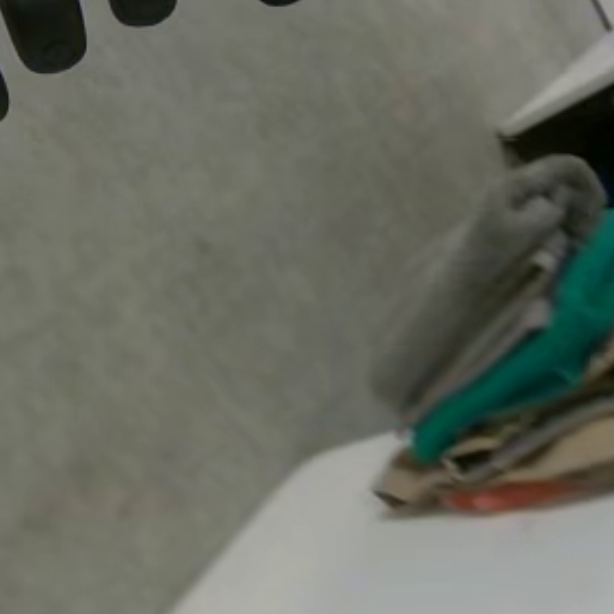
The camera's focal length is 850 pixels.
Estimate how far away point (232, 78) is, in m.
1.160
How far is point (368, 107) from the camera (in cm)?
140.0
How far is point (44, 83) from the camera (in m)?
0.919
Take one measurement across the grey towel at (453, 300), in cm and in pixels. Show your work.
Actual span ≈ 22.5 cm
Edges: (372, 376), (591, 171)
Span in the image = sqrt((591 - 372)^2 + (376 - 171)^2) = 300 px
